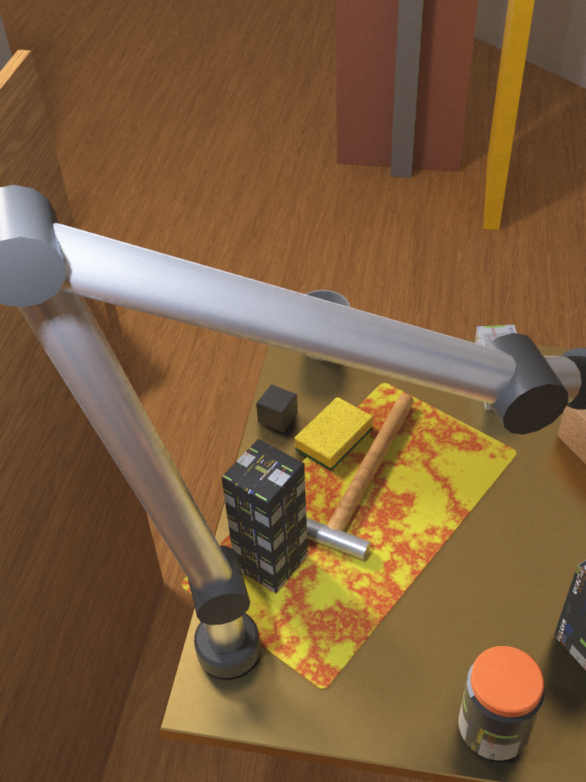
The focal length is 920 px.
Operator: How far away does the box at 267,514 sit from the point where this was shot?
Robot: ~109.8 cm
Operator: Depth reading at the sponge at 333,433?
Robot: ~137.8 cm
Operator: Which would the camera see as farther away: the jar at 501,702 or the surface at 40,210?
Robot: the jar at 501,702
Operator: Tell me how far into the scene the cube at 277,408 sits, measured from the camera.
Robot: ~139.9 cm
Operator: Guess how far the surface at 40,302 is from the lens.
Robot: ~67.7 cm
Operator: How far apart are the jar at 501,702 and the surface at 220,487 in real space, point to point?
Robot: ~162.3 cm
